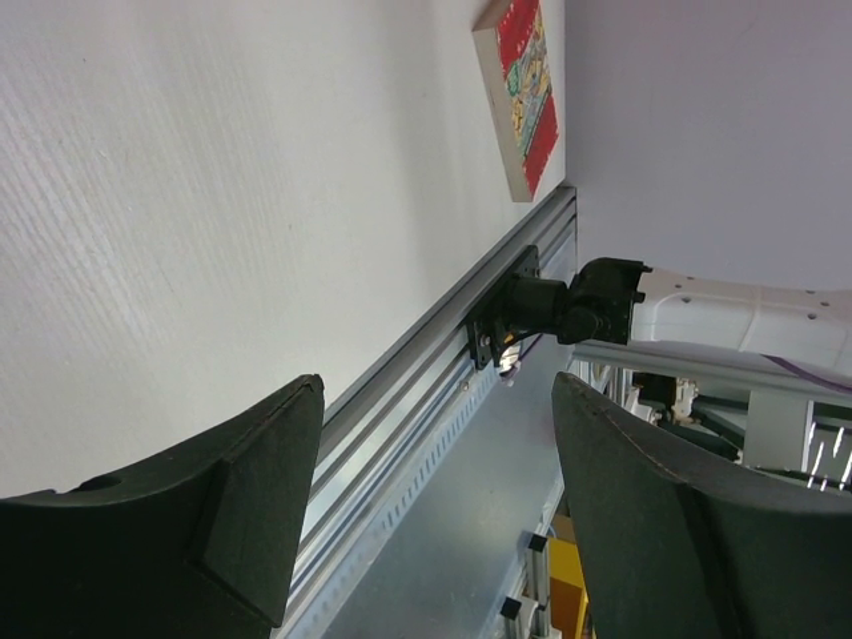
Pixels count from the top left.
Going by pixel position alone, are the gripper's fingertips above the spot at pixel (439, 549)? yes
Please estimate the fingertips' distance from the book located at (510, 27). 448 millimetres
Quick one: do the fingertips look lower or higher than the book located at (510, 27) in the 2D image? lower
